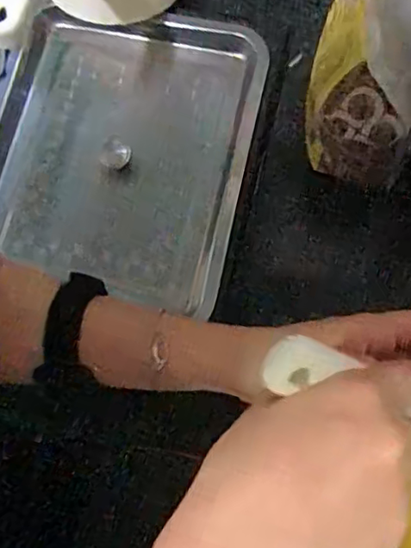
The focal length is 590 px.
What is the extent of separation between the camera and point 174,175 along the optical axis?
1.846 ft

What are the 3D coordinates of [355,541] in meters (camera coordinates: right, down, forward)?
(0.057, 0.101, 0.219)

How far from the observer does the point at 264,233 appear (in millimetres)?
540

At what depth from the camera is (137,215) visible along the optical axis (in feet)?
1.840

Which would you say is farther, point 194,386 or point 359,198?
point 359,198

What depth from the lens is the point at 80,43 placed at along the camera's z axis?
58.2 centimetres

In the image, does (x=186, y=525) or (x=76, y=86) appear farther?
(x=76, y=86)

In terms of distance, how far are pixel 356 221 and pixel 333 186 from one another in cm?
3.8

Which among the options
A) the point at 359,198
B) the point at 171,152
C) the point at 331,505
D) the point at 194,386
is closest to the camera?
the point at 331,505

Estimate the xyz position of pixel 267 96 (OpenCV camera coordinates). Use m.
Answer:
(0.058, -0.166, 0.542)

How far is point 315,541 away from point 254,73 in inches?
17.21

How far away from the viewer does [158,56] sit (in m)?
0.571

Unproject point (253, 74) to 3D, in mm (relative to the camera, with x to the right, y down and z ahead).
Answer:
(46, -187, 546)

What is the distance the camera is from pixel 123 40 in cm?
57.5

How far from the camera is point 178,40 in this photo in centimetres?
56.3

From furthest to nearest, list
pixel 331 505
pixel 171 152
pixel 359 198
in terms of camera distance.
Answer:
pixel 171 152 > pixel 359 198 > pixel 331 505

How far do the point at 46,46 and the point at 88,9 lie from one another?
0.069m

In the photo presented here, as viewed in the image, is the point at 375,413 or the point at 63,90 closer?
the point at 375,413

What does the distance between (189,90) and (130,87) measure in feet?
0.191

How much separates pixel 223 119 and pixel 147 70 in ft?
0.292

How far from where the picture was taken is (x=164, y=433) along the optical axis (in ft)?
1.162

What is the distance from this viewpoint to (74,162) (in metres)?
0.569

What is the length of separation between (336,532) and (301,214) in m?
0.352
